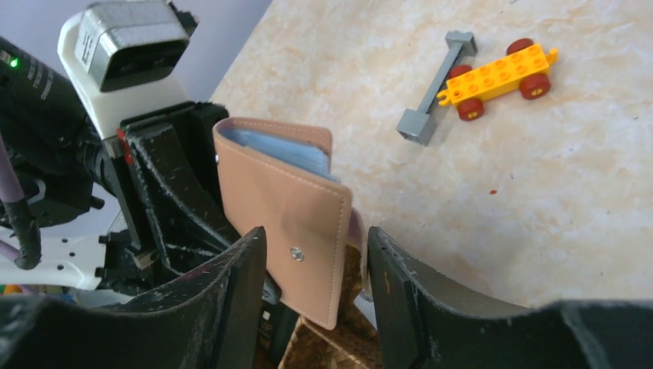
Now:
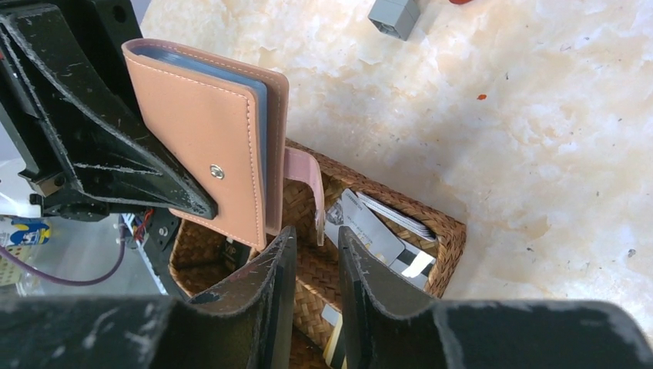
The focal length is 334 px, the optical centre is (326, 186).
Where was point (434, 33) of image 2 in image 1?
[449, 141]
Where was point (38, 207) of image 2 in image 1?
[99, 279]
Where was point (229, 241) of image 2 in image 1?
[266, 317]
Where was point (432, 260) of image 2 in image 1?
hidden
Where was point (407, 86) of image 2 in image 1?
[430, 182]
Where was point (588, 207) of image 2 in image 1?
[595, 285]
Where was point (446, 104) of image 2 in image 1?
[463, 197]
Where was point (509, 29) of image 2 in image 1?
[509, 140]
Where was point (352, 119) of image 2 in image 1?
[382, 208]
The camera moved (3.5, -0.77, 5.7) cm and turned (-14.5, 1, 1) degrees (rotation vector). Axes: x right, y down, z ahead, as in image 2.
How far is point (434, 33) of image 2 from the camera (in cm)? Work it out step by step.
Same point in image 1: (449, 141)
Lens distortion: small
With the camera's turn undone = (449, 141) rotated by (14.5, -1, -1) degrees = (449, 48)
Disparity in x = 449 − 434 = 15 px
Pixels from centre = 449 − 326 = 123 px
Depth = (focal length × move right − pixels from centre × move ahead) ÷ disparity = (334 × 3.5 − 123 × 5.7) ÷ 15 = (1169 − 701.1) ÷ 15 = 467.9 ÷ 15 = 31.2 cm
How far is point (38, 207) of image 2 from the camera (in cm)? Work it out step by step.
Same point in image 1: (99, 279)
Lens distortion: small
With the camera's turn undone = (99, 279) rotated by (14.5, -1, -1) degrees = (100, 197)
Disparity in x = 100 − 38 = 62 px
Pixels from centre = 100 − 326 = -226 px
Depth = (focal length × move right − pixels from centre × move ahead) ÷ disparity = (334 × 3.5 − (-226) × 5.7) ÷ 62 = (1169 − (-1288.2)) ÷ 62 = 2457.2 ÷ 62 = 39.6 cm
